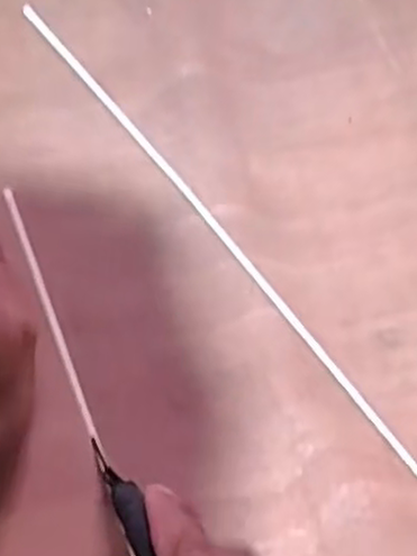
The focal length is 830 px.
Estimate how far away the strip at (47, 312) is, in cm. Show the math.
Edges: (5, 188), (96, 443)
True span ≈ 12.1 cm
Span in the image = sqrt((96 - 5)^2 + (443 - 188)^2) = 271 px
Distance = focal length * true span / span in the image = 830 * 12.1 / 271 = 37.1 cm
